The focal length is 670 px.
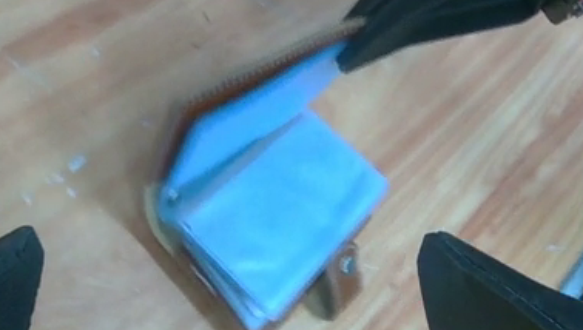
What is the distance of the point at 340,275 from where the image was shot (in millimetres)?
317

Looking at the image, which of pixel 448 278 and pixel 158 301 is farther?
pixel 158 301

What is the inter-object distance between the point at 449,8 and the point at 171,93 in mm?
134

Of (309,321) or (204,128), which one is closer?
(204,128)

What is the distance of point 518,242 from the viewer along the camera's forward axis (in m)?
0.40

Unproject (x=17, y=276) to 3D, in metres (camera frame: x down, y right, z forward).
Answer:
(0.022, -0.055, 0.130)

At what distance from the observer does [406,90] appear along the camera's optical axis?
0.40 metres

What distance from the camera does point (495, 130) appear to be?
1.391 feet

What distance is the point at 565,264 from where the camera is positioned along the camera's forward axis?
0.42 meters

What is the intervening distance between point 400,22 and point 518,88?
224 millimetres

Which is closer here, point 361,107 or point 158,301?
point 158,301

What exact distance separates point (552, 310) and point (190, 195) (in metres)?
0.19

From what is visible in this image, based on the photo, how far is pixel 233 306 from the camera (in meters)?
0.28

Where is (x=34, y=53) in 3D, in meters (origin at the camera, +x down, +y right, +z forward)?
(-0.050, -0.114, 0.285)

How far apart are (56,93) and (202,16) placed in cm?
9.0

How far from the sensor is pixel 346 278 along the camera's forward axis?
12.67 inches

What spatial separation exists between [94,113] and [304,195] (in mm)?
101

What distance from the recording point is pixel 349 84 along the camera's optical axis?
374mm

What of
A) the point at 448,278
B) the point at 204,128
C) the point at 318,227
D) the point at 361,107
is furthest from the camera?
the point at 361,107

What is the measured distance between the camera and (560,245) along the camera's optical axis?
0.42 m

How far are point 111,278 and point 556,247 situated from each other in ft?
0.91

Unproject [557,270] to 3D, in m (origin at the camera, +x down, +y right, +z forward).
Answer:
(0.063, 0.158, 0.414)

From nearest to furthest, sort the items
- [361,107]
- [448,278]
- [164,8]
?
1. [448,278]
2. [164,8]
3. [361,107]
